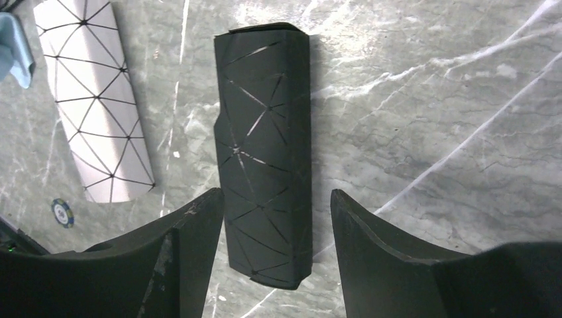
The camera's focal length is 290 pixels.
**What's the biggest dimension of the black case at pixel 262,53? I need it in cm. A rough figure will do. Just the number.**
17

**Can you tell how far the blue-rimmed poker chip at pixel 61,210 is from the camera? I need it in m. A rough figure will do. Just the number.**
0.36

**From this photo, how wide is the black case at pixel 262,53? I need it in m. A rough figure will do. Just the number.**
0.06

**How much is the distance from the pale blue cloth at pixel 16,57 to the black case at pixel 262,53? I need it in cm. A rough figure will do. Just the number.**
32

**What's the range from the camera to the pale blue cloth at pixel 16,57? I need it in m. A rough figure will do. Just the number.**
0.31

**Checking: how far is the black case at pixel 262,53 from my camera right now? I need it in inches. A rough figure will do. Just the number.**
6

